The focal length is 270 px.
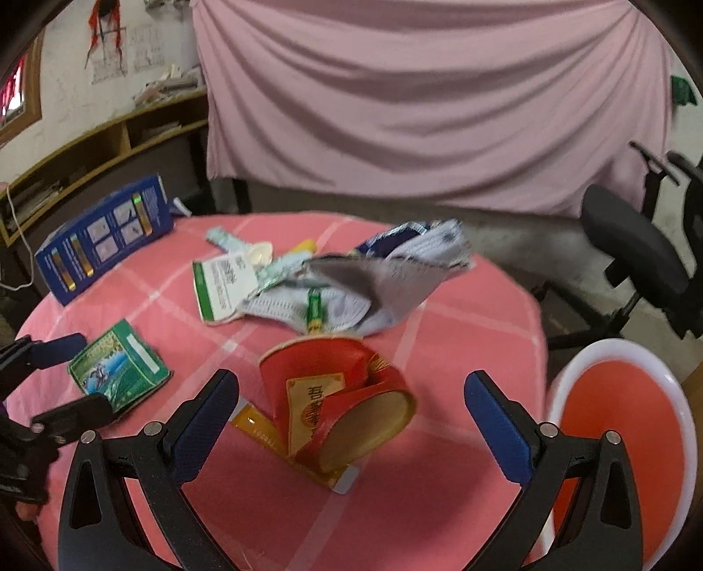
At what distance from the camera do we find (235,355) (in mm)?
155

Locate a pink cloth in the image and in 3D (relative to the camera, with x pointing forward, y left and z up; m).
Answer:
(418, 97), at (0.673, -0.220, 0.622)

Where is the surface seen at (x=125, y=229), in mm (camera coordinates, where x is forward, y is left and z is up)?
(226, 258, 73)

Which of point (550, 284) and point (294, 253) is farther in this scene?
point (550, 284)

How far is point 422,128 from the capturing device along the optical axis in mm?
738

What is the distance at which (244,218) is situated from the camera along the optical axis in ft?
0.99

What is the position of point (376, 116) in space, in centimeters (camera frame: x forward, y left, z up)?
(75.9, -9.2, 59.0)

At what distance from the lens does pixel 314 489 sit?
9.7cm

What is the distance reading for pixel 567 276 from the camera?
2.909 feet

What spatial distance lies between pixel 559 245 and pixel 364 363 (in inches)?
43.98

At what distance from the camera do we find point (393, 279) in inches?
4.71

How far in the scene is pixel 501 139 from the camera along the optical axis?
0.66 m

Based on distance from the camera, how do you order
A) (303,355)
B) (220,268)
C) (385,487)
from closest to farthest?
(385,487), (303,355), (220,268)

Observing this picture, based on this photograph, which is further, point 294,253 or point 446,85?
point 446,85

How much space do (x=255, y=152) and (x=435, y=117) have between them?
2.303 feet

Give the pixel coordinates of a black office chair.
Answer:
(637,254)

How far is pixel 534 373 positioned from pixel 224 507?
0.658 feet

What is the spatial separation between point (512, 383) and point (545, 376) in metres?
0.04

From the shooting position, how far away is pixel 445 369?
6.02 inches
